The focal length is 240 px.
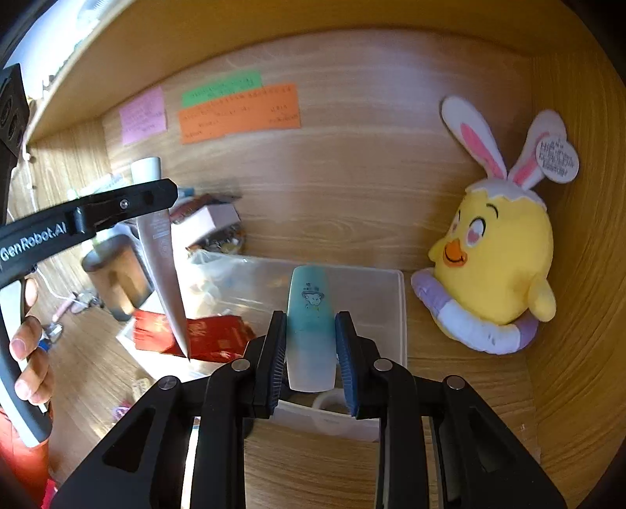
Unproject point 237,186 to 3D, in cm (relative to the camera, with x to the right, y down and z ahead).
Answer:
(-11.1, -11.6, 35.6)

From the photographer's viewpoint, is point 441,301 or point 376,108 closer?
point 441,301

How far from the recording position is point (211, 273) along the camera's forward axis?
1.041 ft

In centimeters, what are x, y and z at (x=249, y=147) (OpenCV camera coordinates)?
(-8.5, -16.4, 31.5)

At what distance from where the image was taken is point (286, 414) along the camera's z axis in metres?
0.155

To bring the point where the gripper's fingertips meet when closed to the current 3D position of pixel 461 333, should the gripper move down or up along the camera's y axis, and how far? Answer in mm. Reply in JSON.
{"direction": "down", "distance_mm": 26}

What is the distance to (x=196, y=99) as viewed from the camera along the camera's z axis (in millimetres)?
283

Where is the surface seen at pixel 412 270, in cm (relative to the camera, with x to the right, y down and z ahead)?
(16.2, 1.6, 35.2)

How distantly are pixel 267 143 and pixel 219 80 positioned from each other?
12.7 centimetres

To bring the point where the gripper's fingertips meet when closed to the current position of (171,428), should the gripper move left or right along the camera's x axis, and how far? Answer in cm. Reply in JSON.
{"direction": "left", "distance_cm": 4.0}

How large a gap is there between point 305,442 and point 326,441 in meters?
0.018

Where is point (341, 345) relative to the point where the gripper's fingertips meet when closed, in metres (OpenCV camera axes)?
(0.012, -0.002, -0.036)

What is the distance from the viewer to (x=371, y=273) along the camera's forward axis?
249 millimetres

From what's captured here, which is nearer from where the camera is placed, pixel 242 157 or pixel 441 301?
pixel 441 301

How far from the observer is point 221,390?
0.205ft

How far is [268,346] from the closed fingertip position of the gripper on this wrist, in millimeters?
44

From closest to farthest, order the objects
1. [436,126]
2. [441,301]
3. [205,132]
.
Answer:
[441,301] < [436,126] < [205,132]

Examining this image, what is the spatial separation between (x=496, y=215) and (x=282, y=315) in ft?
0.653

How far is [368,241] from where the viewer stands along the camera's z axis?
349mm

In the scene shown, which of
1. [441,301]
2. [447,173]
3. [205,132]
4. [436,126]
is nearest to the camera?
[441,301]

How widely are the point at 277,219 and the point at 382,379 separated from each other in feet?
1.069

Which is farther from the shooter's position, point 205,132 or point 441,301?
point 205,132

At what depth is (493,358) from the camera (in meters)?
0.205

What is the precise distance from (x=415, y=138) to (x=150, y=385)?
43.7 centimetres

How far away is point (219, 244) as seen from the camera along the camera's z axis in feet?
1.138

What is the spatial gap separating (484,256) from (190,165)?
1.409ft

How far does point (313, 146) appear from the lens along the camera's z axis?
29.4 centimetres
